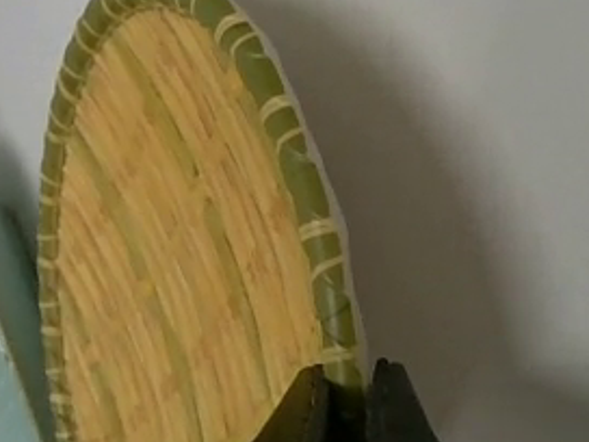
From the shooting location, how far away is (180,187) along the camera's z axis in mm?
211

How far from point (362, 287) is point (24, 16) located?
15.7 cm

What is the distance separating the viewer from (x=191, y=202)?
208 mm

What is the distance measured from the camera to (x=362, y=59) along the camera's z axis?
0.578 ft

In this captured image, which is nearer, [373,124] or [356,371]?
[356,371]

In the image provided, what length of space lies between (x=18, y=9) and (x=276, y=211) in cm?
15.1

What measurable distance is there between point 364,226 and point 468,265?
28 millimetres

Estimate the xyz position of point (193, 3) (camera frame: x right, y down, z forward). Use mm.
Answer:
(-20, -45, 183)

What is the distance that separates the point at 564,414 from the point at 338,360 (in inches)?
1.94

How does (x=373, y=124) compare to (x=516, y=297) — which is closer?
(x=516, y=297)

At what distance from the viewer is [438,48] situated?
16.1 centimetres

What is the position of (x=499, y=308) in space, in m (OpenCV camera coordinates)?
(0.039, 0.017, 0.161)

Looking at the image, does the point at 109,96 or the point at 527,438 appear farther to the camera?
the point at 109,96

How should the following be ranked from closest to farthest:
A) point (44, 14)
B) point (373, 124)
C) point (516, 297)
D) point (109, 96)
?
point (516, 297) < point (373, 124) < point (109, 96) < point (44, 14)

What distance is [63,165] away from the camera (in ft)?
0.850

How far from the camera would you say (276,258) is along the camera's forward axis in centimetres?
17.8

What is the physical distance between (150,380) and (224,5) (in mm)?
110

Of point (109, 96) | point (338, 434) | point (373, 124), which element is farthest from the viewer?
point (109, 96)

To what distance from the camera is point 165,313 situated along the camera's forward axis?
0.740 ft

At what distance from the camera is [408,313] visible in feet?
0.587

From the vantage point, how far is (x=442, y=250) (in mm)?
169

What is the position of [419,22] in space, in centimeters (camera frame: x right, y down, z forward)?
(2.4, -3.8, 16.4)

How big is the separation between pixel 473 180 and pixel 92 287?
136 millimetres
